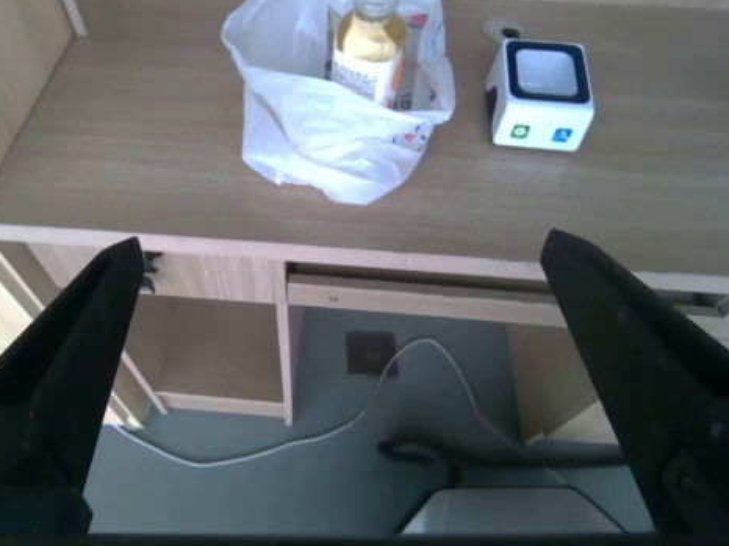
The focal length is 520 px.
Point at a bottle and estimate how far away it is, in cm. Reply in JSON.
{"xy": [366, 68], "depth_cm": 48.1}
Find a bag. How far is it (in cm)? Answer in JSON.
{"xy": [329, 141], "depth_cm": 49.5}
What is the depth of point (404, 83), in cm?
64.3
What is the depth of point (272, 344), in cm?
109.9
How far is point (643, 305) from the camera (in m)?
0.097
